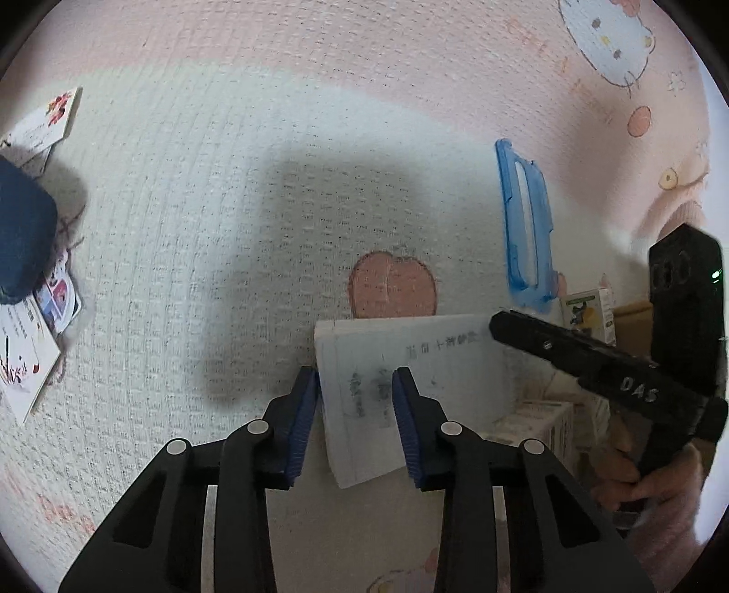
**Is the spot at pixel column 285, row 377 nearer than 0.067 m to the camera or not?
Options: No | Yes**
No

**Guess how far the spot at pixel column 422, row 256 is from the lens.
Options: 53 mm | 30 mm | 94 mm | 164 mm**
164 mm

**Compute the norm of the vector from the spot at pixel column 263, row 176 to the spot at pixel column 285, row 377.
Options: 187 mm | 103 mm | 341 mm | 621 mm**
103 mm

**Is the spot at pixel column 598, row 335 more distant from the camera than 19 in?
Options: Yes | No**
No

